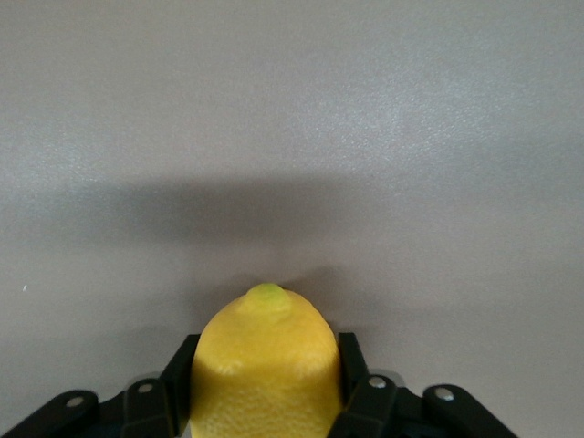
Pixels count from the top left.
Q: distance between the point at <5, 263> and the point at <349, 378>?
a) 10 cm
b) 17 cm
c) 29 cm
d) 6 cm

b

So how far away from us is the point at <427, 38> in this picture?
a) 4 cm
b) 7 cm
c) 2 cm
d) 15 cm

d

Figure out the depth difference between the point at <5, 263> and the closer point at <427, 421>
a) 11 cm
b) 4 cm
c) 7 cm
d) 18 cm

c

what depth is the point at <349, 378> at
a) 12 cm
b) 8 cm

a

